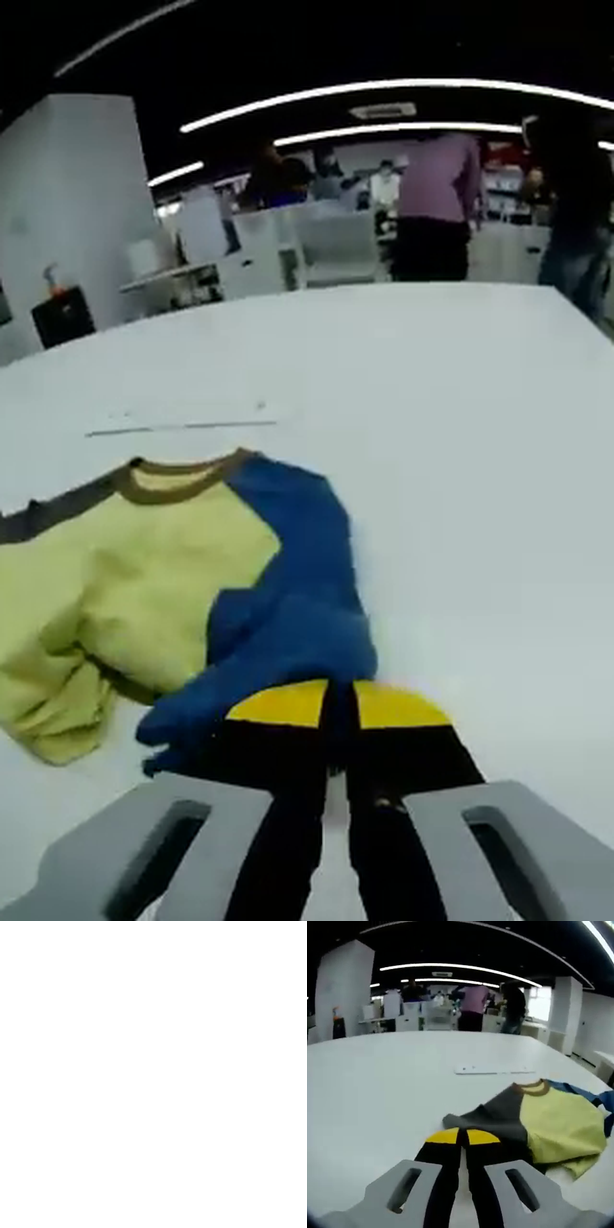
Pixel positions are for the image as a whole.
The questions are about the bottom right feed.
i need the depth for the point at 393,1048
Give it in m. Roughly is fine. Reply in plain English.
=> From the lens, the point at 393,1048 is about 0.57 m away.
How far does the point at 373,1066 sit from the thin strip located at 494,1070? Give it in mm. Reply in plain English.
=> Straight-line distance, the thin strip located at 494,1070 to the point at 373,1066: 417 mm.
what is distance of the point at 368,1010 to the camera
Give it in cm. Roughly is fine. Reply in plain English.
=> From the lens, the point at 368,1010 is about 167 cm away.
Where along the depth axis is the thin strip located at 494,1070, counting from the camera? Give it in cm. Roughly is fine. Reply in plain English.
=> In this image, the depth of the thin strip located at 494,1070 is roughly 43 cm.
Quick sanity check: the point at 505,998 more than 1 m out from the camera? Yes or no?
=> Yes.
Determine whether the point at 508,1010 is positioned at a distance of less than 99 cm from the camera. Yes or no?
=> No.
